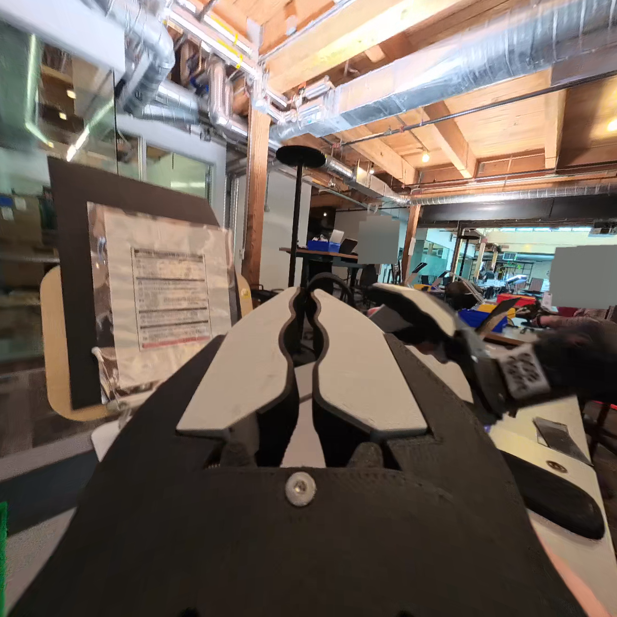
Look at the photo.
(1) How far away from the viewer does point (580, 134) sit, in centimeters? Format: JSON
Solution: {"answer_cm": 382.6}
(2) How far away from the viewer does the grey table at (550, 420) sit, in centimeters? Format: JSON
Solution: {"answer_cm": 82.5}
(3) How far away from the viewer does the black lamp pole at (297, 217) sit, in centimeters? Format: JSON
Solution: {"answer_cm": 216.7}
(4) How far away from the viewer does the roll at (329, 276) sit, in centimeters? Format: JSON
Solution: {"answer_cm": 14.4}
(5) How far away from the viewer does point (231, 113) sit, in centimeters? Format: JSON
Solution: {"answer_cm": 311.7}
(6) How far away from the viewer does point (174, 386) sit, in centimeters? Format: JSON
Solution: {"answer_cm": 7.4}
